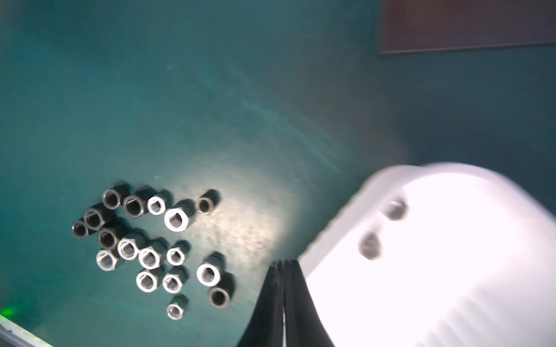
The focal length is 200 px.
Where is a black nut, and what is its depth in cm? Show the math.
Location: (97, 216)
Opposite edges: (85, 224), (108, 209)
Apparent size = √((108 − 85)² + (224 − 209)²) = 27 px
Actual size ≈ 2.9 cm
Depth = focal length × actual size / apparent size = 200 × 2.9 / 27 = 21.5 cm
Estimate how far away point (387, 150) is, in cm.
18.2
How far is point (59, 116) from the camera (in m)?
0.211
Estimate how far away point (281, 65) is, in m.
0.182
